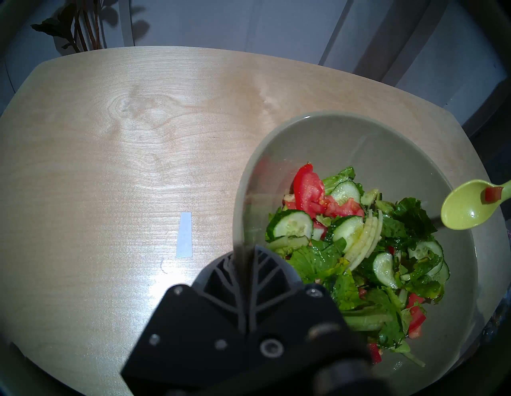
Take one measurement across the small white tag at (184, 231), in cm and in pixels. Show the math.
Actual size ≈ 4.5 cm
Edges: (184, 212), (184, 257)
Apparent size = 257 − 212 = 45 px
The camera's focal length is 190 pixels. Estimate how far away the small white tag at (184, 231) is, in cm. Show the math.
Distance = focal length × actual size / apparent size = 190 × 4.5 / 45 = 19.0 cm
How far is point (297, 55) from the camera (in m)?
1.251
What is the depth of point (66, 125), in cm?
21.2
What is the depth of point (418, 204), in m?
0.152
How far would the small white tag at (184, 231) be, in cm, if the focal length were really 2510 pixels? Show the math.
Distance = focal length × actual size / apparent size = 2510 × 4.5 / 45 = 251.0 cm
